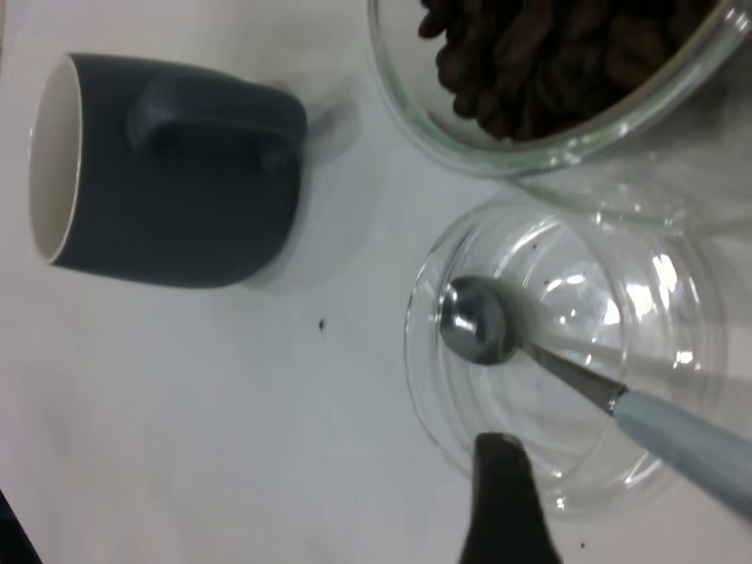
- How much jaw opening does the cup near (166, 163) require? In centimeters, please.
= 11.1
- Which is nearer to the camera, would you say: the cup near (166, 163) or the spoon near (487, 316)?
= spoon
